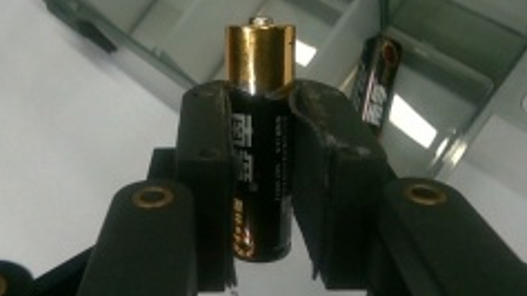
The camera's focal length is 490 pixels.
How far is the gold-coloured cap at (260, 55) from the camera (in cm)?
8.6
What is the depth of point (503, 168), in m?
0.164
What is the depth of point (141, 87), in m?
0.216
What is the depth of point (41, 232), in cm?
21.4
